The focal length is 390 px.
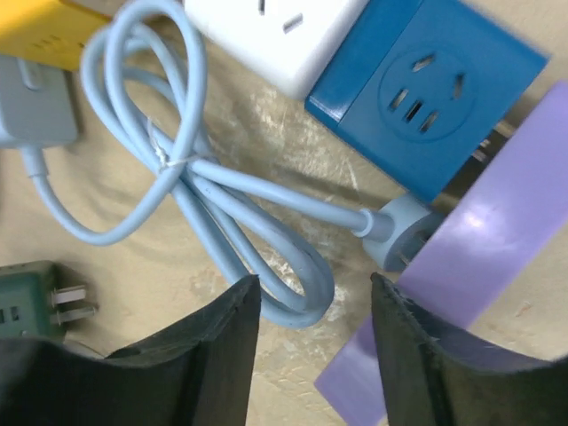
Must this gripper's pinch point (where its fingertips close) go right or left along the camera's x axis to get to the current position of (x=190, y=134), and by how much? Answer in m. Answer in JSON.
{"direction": "left", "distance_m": 0.049}

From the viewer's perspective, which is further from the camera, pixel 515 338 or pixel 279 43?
pixel 515 338

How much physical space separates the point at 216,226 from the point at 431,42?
0.368ft

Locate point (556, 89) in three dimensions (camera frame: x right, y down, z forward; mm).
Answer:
(87, -40, 115)

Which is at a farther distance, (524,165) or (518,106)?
(518,106)

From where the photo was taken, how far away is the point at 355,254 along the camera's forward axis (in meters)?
0.201

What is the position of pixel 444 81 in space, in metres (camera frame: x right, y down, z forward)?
(0.052, -0.042, 0.120)

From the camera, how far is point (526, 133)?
118 mm

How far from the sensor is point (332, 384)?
16.1 cm

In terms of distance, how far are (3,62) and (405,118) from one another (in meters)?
0.212

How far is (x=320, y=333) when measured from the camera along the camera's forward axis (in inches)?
8.44

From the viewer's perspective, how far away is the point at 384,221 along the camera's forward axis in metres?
0.147

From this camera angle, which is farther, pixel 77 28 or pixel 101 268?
pixel 101 268

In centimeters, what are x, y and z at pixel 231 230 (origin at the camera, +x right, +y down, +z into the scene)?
(-2.3, 0.8, 17.4)

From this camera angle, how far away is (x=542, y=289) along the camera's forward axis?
16.8 cm

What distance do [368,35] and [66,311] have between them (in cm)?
24.8

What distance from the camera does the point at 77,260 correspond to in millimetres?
277

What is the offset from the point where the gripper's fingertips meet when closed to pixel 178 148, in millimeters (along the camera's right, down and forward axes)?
(-54, -54, 13)

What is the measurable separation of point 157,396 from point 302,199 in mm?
102

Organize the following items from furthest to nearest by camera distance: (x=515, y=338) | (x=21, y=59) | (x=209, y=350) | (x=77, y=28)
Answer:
(x=21, y=59), (x=77, y=28), (x=515, y=338), (x=209, y=350)

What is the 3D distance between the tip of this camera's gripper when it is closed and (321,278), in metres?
0.007

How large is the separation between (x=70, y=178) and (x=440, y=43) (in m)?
0.245

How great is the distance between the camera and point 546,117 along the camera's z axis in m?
0.115

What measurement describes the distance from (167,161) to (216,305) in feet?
0.272

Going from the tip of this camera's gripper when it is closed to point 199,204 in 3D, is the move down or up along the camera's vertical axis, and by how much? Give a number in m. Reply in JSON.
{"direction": "up", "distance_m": 0.032}

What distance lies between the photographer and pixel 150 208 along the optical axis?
0.554 ft

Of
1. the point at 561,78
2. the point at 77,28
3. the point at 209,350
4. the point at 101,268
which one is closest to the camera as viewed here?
the point at 209,350
